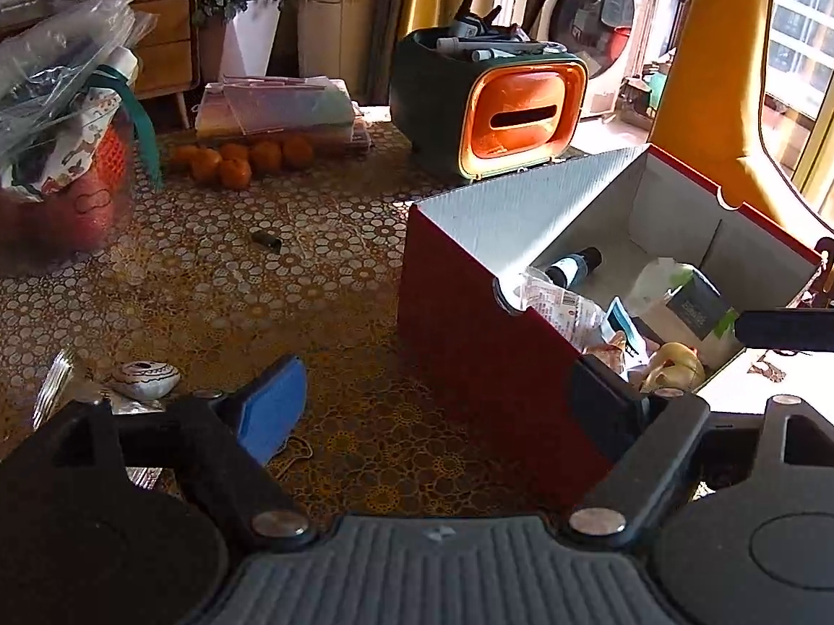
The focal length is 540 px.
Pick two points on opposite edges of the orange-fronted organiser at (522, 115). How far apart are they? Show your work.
Physical span ≈ 22.8 cm
Opposite edges: (389, 90), (575, 128)
Span in the image = √((575 − 389)² + (128 − 90)²) = 190 px
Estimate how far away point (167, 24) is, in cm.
143.2
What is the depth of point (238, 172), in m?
0.535
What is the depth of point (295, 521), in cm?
5.9
